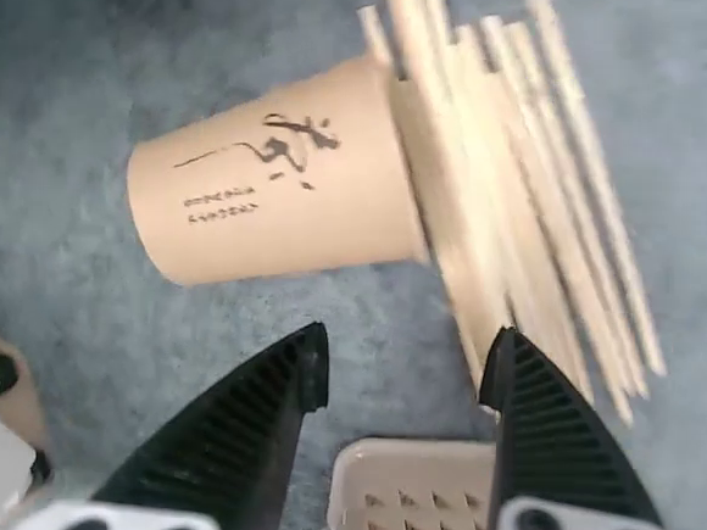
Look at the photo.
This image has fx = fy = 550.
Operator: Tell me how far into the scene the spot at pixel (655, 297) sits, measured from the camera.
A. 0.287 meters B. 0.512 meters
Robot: A.
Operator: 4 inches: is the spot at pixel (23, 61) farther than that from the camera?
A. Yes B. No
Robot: A.
